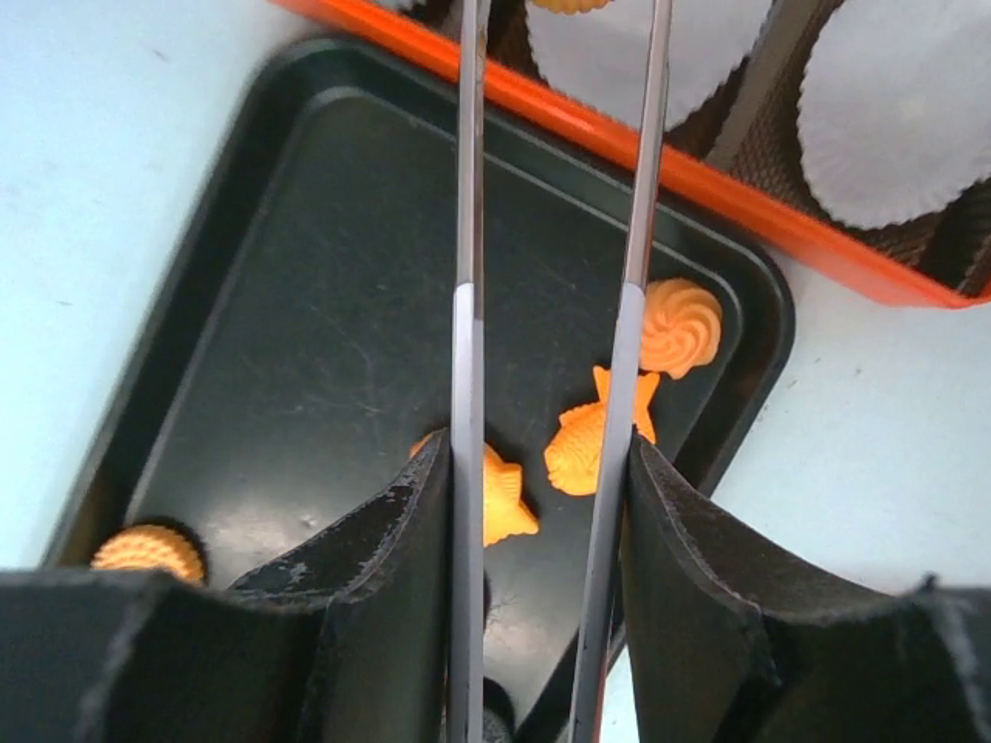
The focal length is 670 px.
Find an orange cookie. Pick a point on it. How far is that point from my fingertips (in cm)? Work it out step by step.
Where the fingertips would meet: pixel (540, 447), depth ≈ 14.9 cm
Orange cookie: pixel (680, 316), depth ≈ 27.6 cm
Ahead = object depth - fingertip depth = 27.6 - 14.9 = 12.7 cm
Right of the fingertips ≈ 5.6 cm
Down from the fingertips ≈ -4.0 cm
Straight-line distance = √(ahead² + right² + down²) = √(12.7² + 5.6² + (-4.0)²) = 14.4 cm
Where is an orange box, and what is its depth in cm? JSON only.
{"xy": [827, 248], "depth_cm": 23.4}
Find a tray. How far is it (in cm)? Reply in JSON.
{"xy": [284, 393], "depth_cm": 29.9}
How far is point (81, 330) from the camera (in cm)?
30.0
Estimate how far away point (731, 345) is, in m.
0.287
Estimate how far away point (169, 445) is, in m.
0.304
